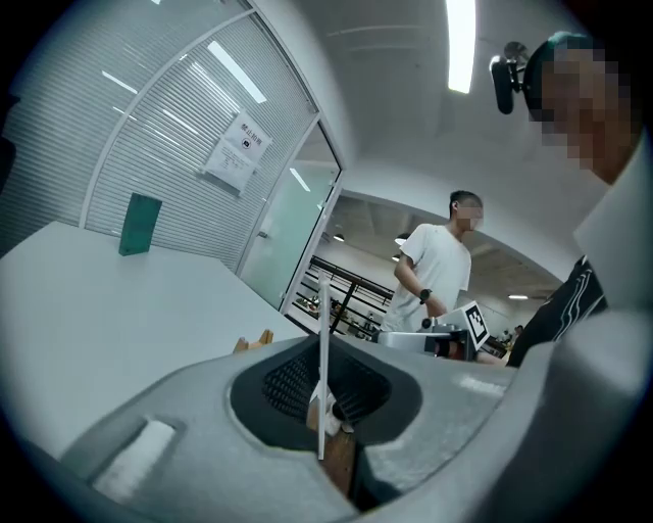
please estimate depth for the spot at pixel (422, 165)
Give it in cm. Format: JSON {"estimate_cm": 183.2}
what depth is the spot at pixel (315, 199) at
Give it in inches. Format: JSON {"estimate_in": 82.9}
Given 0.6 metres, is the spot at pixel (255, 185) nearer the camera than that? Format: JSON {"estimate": false}
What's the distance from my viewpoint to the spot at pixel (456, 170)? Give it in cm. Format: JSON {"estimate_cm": 163.7}
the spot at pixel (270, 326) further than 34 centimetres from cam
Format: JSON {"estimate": true}
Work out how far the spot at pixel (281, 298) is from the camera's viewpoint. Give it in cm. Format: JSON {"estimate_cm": 213.4}
